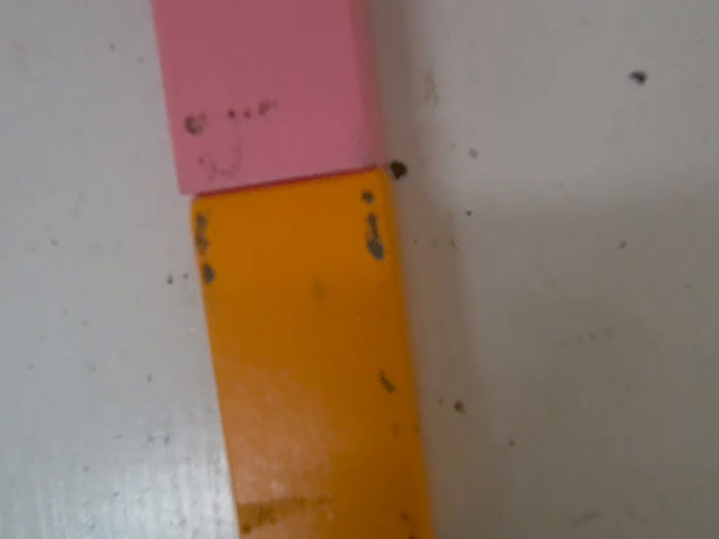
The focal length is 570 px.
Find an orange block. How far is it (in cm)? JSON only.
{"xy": [296, 244], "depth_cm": 7.9}
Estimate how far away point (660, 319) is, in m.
0.093
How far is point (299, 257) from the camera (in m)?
0.080
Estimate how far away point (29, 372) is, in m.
0.103
